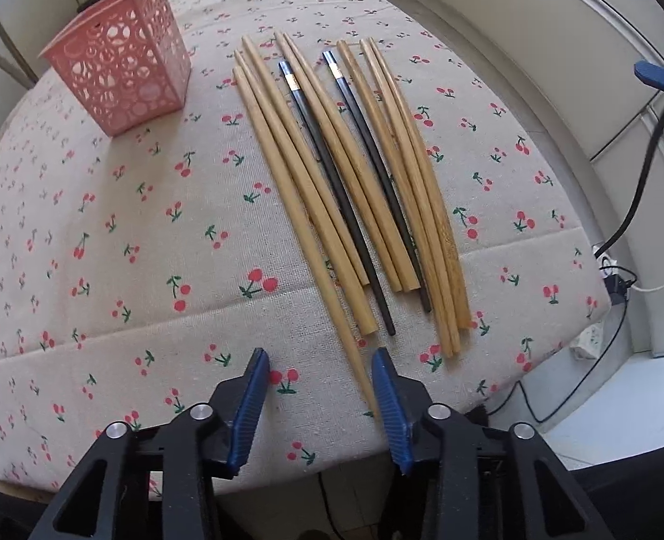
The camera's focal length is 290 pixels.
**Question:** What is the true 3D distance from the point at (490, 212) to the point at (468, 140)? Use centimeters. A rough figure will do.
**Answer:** Roughly 5 cm.

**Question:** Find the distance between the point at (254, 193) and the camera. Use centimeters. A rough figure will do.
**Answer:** Roughly 15 cm.

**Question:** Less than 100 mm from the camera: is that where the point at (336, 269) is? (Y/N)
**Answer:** N.

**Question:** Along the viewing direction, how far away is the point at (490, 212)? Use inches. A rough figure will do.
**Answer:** Roughly 6 in.

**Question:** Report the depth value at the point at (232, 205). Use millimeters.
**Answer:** Roughly 145 mm.

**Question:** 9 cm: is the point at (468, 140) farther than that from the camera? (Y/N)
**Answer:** Y.

